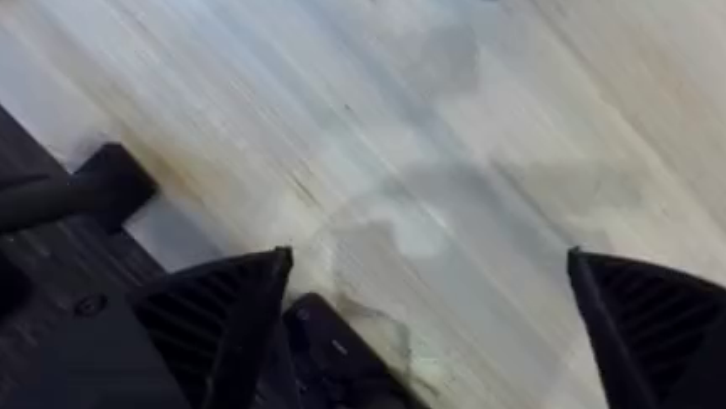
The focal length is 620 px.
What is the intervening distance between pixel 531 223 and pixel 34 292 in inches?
47.20

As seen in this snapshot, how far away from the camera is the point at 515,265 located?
1.409 feet

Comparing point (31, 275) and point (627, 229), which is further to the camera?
point (31, 275)

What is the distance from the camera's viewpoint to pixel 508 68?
412 mm

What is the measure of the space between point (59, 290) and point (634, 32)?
1245 mm

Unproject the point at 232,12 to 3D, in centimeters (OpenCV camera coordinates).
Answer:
(-8.6, -12.9, 42.6)

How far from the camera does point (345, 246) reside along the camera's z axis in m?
0.440

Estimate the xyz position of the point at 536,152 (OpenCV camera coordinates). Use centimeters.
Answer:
(12.1, -3.6, 41.7)

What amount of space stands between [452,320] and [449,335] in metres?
0.012

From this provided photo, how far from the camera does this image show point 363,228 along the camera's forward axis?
437mm

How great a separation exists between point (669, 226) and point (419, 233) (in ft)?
0.580

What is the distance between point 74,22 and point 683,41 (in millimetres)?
412

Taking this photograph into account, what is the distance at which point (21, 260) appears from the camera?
51.44 inches

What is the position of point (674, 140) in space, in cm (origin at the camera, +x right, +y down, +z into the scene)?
(21.5, -4.4, 40.7)

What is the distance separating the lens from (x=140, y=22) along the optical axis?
43.3 cm

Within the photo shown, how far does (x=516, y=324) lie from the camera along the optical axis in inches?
17.12

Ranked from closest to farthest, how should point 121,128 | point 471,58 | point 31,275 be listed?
point 471,58 → point 121,128 → point 31,275

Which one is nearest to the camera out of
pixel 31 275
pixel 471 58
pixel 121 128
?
pixel 471 58

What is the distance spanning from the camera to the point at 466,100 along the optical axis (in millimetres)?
418

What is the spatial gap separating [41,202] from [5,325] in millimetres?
1155

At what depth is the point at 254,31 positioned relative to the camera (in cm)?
42.6

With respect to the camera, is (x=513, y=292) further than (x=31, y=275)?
No
